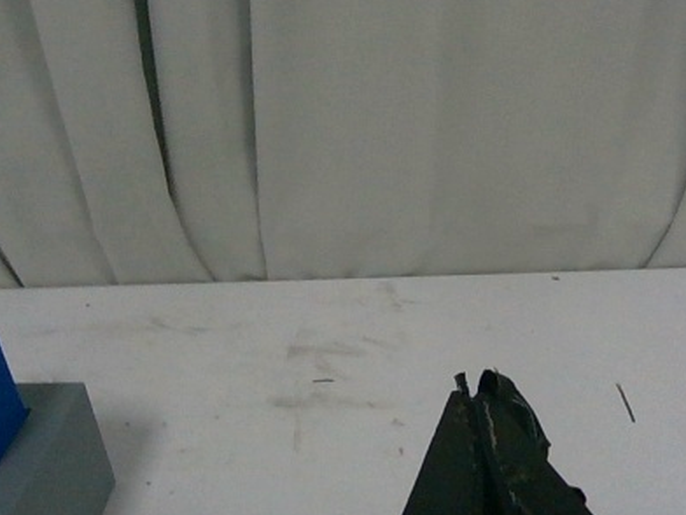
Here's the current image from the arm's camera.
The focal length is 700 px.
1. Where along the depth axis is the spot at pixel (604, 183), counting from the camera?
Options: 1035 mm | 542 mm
542 mm
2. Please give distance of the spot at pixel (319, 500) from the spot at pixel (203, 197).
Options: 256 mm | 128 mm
256 mm
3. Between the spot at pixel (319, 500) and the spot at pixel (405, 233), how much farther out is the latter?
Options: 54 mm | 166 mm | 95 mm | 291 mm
166 mm
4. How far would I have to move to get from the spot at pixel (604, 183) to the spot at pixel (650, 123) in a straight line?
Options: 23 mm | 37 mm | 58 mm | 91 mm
58 mm
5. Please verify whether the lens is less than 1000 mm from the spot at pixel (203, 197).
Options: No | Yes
Yes
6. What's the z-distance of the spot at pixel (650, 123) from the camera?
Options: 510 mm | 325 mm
510 mm
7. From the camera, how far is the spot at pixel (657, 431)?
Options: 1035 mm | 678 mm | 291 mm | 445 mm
445 mm
